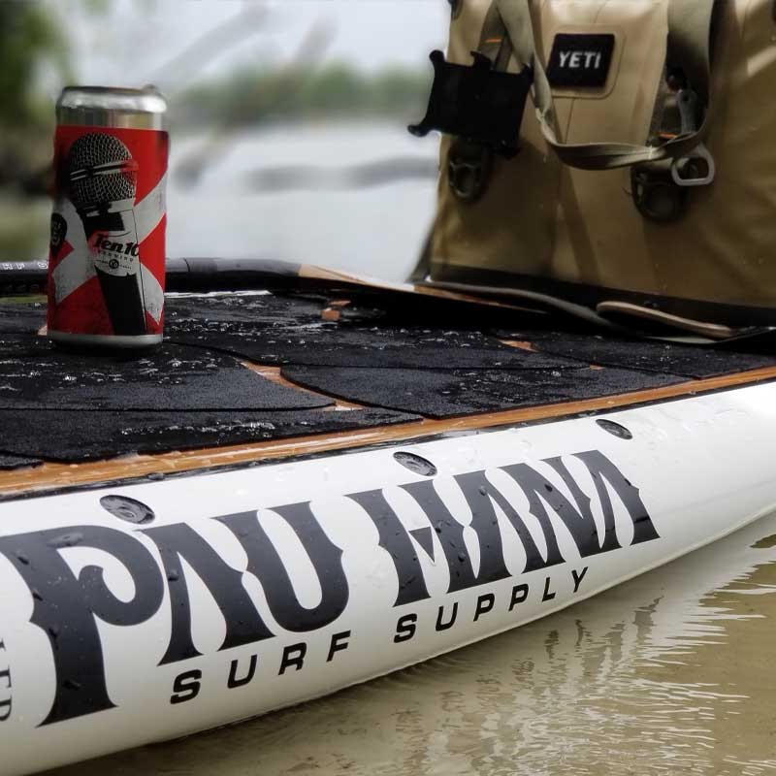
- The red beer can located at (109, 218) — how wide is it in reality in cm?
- 6.8 cm, roughly.
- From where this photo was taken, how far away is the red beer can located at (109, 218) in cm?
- It's about 118.3 cm away.
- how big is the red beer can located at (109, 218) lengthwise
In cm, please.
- close to 15.5 cm
